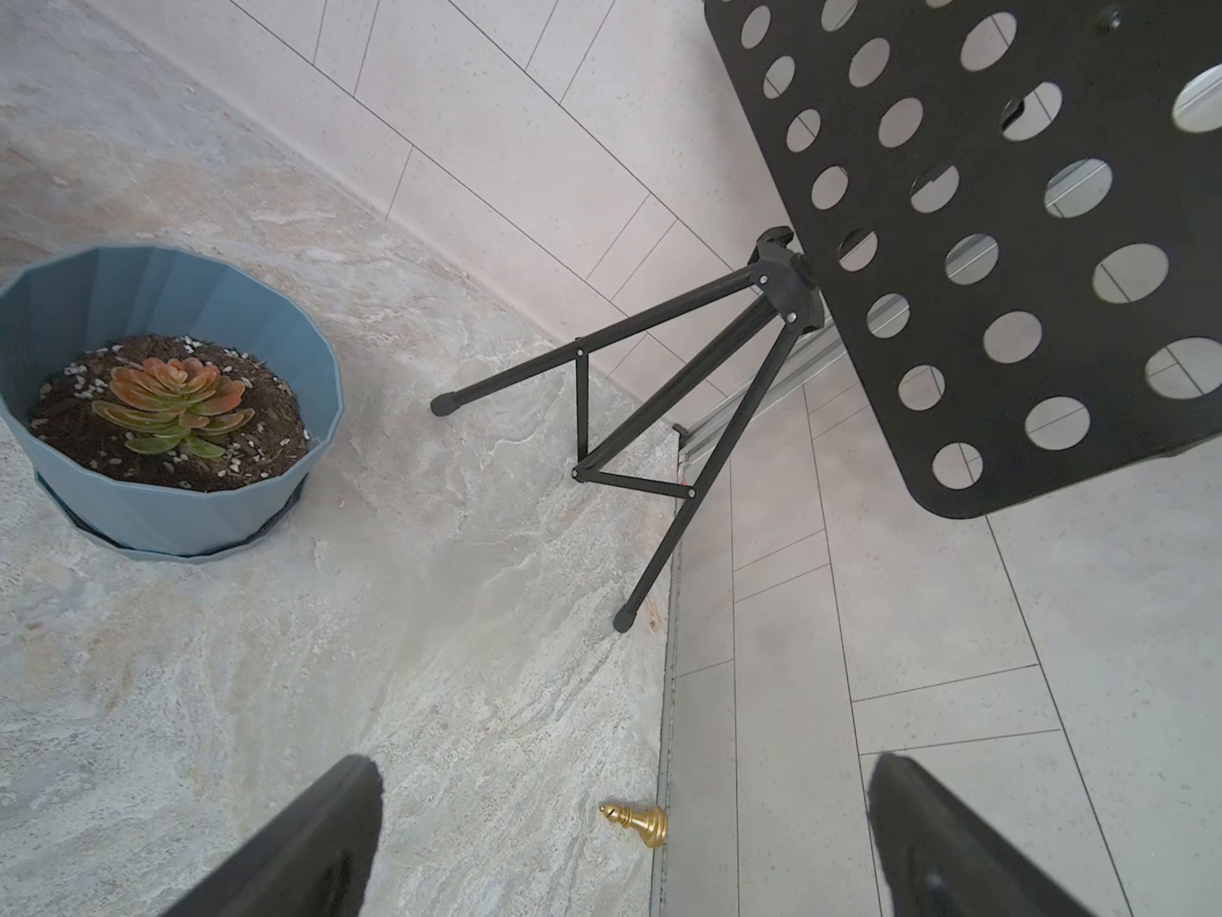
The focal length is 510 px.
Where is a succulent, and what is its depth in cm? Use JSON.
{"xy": [178, 396], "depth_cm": 28.3}
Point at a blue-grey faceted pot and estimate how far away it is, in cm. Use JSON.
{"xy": [81, 300], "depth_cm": 26.5}
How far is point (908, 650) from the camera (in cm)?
40.0
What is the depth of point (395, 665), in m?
0.377
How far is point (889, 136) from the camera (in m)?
0.287
